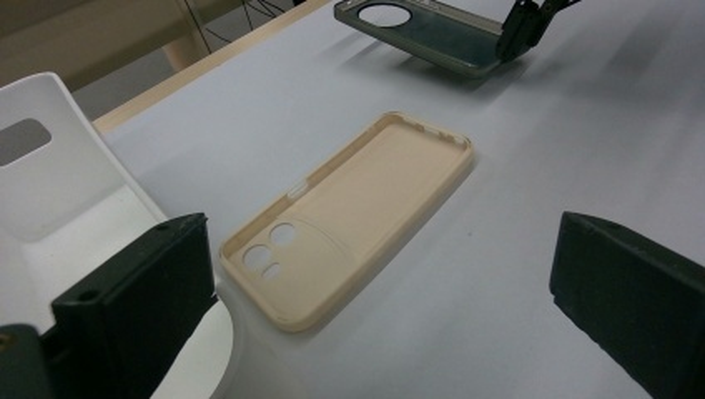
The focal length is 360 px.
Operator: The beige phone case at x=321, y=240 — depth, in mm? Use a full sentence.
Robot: The depth of the beige phone case at x=321, y=240 is 221 millimeters.
